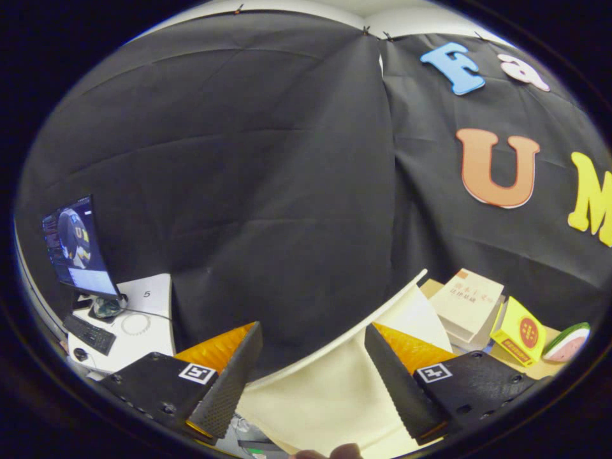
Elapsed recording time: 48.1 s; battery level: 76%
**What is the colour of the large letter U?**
The letter U is orange.

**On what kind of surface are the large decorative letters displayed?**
A black fabric curtain

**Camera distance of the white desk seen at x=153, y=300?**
0.544 m.

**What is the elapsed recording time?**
48.1 s

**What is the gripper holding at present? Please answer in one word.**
Nothing

